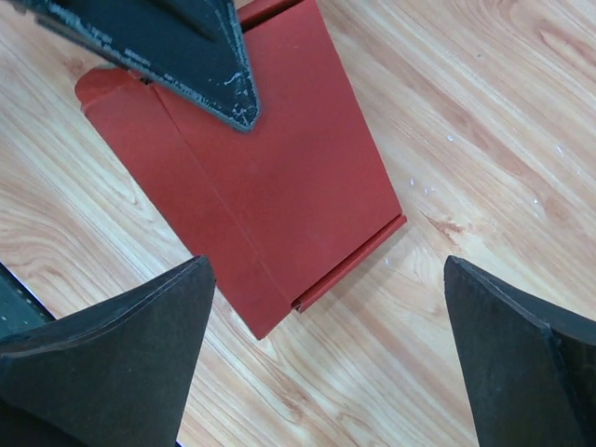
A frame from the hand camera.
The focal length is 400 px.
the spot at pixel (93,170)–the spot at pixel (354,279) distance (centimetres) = 18
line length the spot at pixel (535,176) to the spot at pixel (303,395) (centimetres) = 20
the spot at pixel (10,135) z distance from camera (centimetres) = 27
